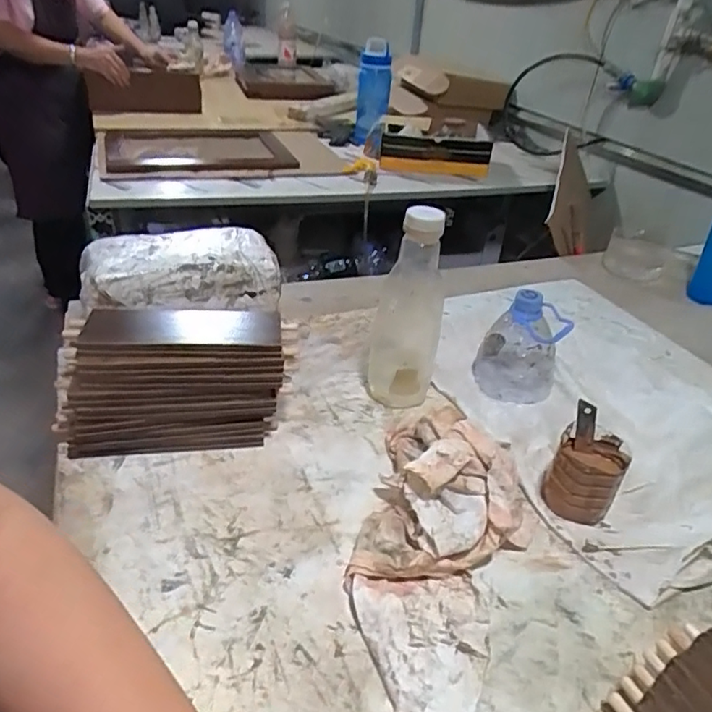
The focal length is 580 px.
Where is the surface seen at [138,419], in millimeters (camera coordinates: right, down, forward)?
(-215, 62, 572)

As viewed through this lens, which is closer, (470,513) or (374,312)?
(470,513)

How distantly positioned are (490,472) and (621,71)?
1.16m

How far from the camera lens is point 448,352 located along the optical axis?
84.2 cm

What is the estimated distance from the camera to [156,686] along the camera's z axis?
29.4cm

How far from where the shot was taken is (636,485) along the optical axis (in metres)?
0.59

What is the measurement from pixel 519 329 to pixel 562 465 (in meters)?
0.24

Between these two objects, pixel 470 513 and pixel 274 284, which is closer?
pixel 470 513

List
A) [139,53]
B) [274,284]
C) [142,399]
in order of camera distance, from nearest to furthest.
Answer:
1. [142,399]
2. [274,284]
3. [139,53]

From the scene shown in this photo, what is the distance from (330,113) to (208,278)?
1886 millimetres

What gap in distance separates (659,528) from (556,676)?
0.18 meters

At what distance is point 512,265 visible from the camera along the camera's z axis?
43.68 inches

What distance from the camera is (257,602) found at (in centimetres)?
45.9

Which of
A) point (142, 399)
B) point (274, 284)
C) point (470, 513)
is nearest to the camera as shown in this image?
point (470, 513)

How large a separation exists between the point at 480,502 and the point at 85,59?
7.956 ft

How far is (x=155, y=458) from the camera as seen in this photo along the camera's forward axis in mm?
585

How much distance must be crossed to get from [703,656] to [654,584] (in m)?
0.11

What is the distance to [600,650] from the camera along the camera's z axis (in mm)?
444

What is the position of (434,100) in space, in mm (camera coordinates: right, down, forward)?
(322, -1049, 2377)

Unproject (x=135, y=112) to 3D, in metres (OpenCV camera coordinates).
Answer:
(-0.851, -0.941, 2.240)

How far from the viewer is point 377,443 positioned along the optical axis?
634 mm

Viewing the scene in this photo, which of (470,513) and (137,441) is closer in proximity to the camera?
(470,513)

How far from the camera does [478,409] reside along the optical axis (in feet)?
2.32
